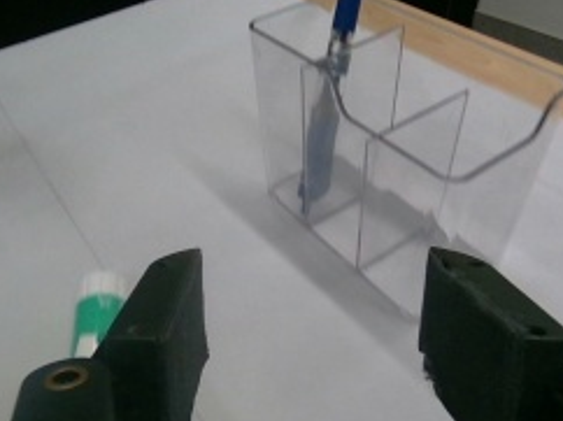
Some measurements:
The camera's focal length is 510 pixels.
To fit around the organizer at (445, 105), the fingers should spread 13 cm.
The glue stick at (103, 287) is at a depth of 23 cm.
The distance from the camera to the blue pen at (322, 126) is 22 cm.
